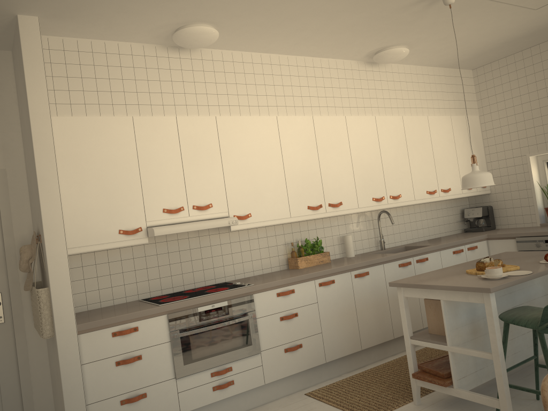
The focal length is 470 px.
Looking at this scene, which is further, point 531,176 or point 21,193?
point 531,176

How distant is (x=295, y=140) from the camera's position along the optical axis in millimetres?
4314

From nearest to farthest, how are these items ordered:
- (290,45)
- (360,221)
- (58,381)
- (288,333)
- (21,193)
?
1. (58,381)
2. (21,193)
3. (288,333)
4. (290,45)
5. (360,221)

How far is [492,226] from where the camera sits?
569cm

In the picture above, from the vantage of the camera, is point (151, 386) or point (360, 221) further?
point (360, 221)

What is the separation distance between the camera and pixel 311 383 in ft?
12.9

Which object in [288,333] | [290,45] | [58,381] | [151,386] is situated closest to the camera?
[58,381]

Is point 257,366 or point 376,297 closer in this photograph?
point 257,366

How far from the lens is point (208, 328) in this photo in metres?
3.41

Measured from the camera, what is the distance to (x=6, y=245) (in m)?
3.32

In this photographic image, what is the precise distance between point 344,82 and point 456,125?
5.53 feet

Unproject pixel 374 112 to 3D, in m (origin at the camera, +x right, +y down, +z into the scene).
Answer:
(1.04, -0.93, 4.89)

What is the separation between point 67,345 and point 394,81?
4.00 m

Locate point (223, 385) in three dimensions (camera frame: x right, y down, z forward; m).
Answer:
(-0.37, 1.33, 3.45)

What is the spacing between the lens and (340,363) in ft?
13.5

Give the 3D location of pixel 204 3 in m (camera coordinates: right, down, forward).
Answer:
(-0.46, -1.32, 3.15)

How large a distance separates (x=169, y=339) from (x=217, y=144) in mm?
1568

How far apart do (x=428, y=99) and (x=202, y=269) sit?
3194 millimetres

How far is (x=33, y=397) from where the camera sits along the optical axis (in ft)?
10.9

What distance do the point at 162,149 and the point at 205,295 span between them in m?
1.16

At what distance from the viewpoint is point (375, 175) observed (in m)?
4.79

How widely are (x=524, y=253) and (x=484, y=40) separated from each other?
2.24 m

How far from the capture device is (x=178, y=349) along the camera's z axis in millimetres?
3308
